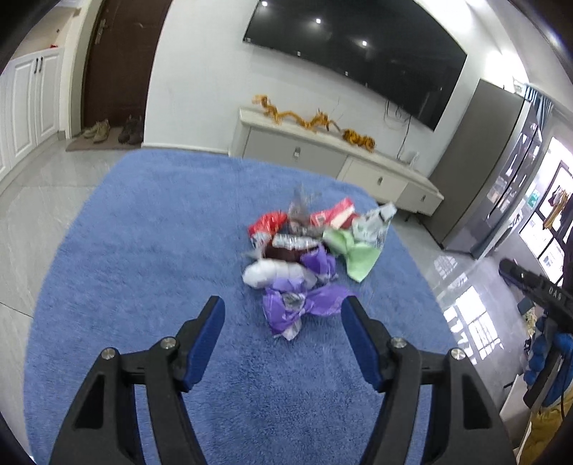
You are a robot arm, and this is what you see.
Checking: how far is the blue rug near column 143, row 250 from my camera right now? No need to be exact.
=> About 22 cm
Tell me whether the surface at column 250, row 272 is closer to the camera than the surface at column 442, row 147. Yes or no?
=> Yes
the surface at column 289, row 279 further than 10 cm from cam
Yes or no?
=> Yes
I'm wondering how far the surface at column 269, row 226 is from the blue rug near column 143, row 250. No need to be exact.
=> About 16 cm
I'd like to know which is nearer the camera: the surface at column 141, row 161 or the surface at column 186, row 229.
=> The surface at column 186, row 229
